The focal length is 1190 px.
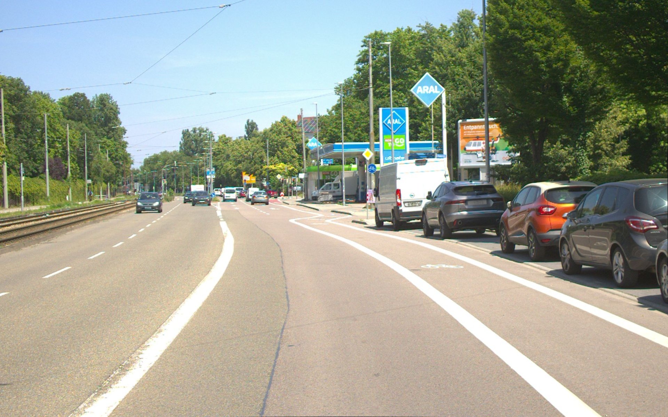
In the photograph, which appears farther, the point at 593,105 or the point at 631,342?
the point at 593,105

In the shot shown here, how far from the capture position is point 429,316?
1429 centimetres

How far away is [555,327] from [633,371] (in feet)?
10.3

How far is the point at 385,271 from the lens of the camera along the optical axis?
70.8 ft

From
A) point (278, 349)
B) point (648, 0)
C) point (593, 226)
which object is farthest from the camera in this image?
point (648, 0)

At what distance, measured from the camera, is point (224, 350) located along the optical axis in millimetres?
11025

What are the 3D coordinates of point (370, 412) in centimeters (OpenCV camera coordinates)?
(26, 141, 812)

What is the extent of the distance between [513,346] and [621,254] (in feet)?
22.2

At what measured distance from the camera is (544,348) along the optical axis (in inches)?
455

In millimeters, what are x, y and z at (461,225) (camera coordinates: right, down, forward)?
(3623, 574, 33247)

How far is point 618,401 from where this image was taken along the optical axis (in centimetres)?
882

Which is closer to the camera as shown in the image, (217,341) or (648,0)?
(217,341)

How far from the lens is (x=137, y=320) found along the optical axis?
43.8 feet

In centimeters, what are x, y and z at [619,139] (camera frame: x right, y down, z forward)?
(1340, -302, 5555)

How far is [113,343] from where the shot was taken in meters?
11.5

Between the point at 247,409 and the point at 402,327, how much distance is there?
4.90 metres

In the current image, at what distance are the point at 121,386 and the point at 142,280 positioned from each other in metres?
10.6

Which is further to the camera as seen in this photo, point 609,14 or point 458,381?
point 609,14

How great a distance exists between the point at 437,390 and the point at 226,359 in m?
2.28

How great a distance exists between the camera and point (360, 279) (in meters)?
19.9

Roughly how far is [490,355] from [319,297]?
5.45 metres

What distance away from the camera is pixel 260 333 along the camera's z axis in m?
12.3

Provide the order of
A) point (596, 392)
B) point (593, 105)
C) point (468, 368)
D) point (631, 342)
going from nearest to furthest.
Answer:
1. point (596, 392)
2. point (468, 368)
3. point (631, 342)
4. point (593, 105)
